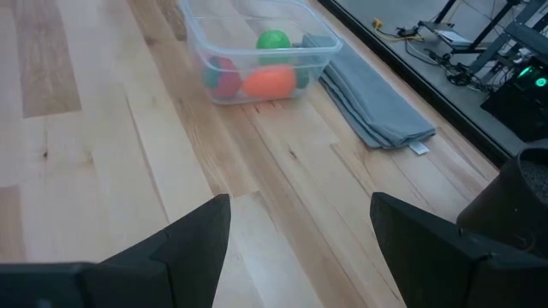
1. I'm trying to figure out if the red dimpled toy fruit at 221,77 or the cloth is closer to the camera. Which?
red dimpled toy fruit
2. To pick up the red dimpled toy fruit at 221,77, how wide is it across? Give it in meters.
0.040
